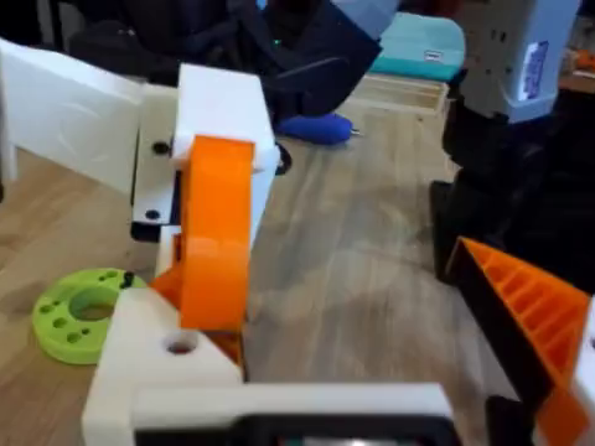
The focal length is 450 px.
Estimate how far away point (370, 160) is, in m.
0.635
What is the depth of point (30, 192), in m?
0.503
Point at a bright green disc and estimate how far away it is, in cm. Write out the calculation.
Position in the image: (73, 309)
Edge pixels: (51, 355), (108, 268)
Apparent span = √((108 − 51)² + (355 − 268)²) = 104 px
Real span ≈ 8.3 cm
Distance from the camera = focal length × real span / apparent span = 450 × 8.3 / 104 = 35.9 cm
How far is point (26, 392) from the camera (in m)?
0.304
